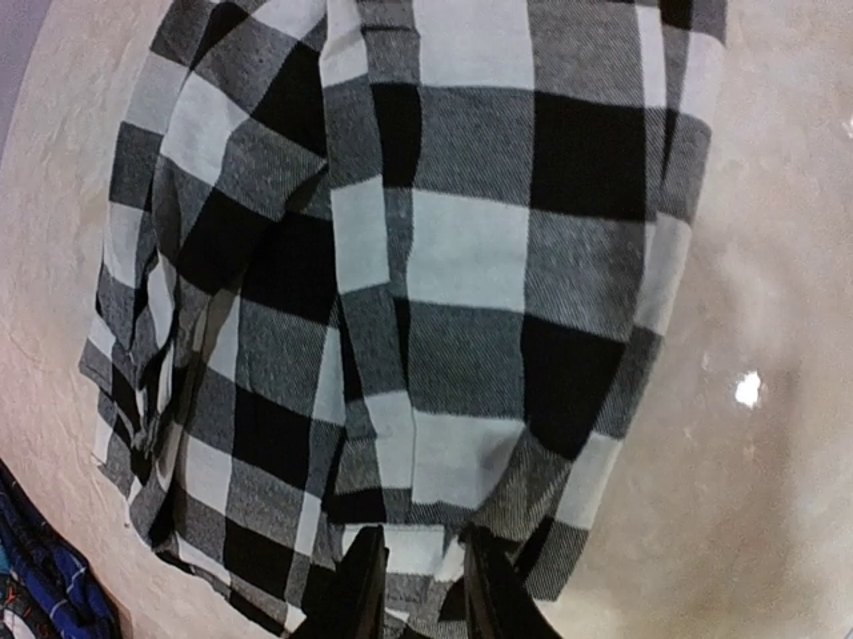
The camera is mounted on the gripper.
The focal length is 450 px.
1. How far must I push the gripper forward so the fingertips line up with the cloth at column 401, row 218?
approx. 96 millimeters
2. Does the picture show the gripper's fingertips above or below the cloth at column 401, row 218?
below
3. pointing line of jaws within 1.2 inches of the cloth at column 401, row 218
no
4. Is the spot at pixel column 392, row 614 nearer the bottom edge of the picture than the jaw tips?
yes
